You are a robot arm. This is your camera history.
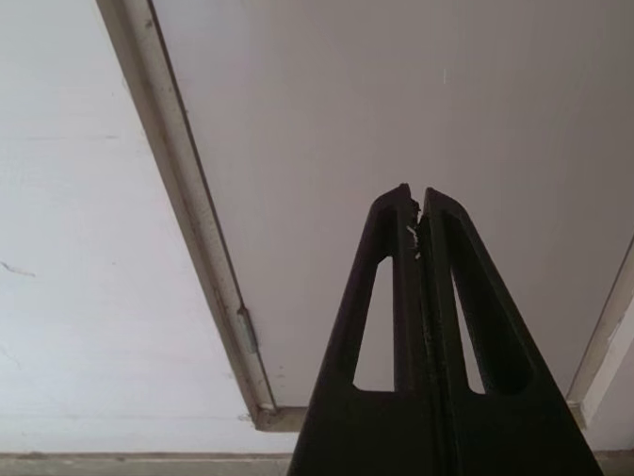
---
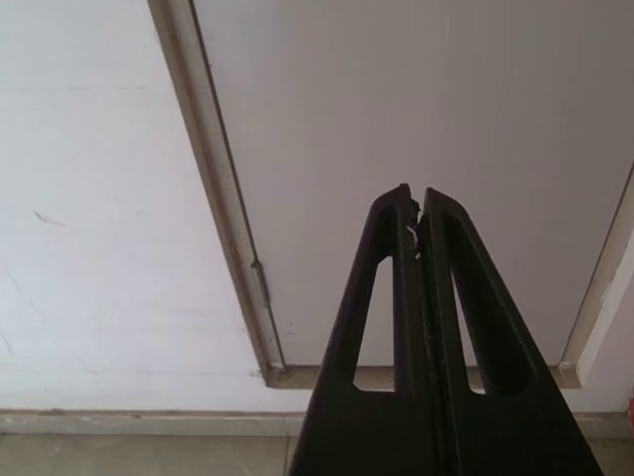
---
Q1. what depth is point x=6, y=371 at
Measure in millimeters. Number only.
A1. 1156

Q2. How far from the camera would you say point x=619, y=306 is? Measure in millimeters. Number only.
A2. 876

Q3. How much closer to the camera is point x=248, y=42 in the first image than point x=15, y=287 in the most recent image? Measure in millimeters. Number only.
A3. 394

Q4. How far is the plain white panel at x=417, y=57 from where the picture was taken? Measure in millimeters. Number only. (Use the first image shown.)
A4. 561

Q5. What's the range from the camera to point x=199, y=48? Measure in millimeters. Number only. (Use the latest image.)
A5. 666

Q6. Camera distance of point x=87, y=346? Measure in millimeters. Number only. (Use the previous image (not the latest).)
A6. 906

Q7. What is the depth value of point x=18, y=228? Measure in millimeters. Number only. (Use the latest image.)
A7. 858

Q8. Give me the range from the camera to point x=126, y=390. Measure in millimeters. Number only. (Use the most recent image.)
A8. 1173

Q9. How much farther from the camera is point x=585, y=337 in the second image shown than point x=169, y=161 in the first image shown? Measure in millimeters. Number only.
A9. 322

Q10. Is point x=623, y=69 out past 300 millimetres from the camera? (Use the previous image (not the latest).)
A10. Yes

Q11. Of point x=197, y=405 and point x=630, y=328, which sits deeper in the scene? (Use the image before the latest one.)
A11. point x=197, y=405

